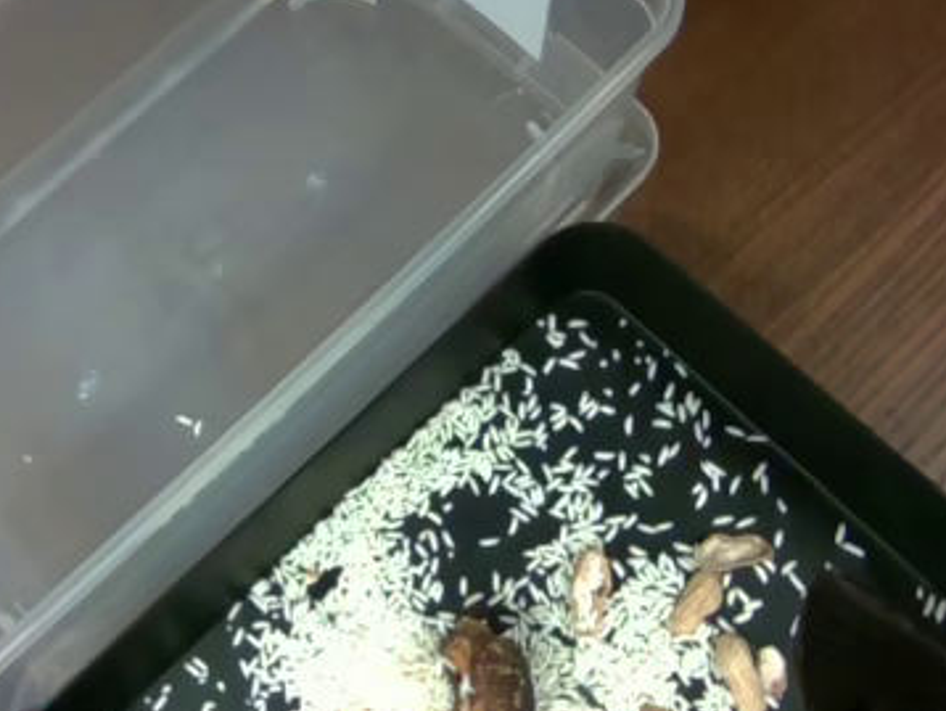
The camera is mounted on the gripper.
With the gripper as reference, the black tray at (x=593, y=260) sits to the right.
Ignoring sideways offset, the black tray is ahead of the fingertips along the approach axis by 20.1 cm.
